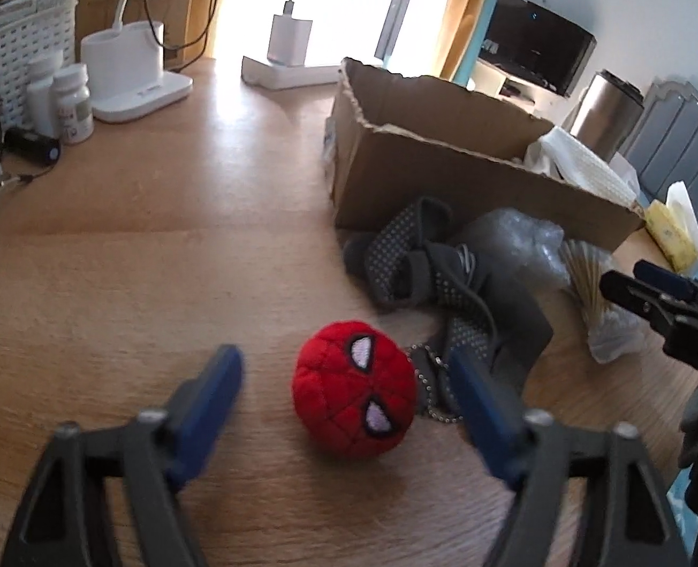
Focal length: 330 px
Please verify whether the lens is less than 12 cm from the power strip at (287, 76). Yes or no?
No
Estimate the distance from the camera to the point at (426, 28). In centimetres, please. A rough figure will do.
80 cm
Could you work out the distance between the point at (426, 28) and the charger at (290, 39) in centimetres? A rough figure will do.
84 cm
i need the depth for the point at (298, 323)
In centimetres, please. A rough figure will do.
14 cm
Find the distance between the charger at (290, 39) and the camera. In centimetres, please. A rough figure will do.
26 cm
Pick the farther one: the point at (591, 395) or the point at (195, 321).
The point at (591, 395)
Could you estimate how far the point at (444, 0) is from the camera in centimetres? A rough figure will do.
66 cm
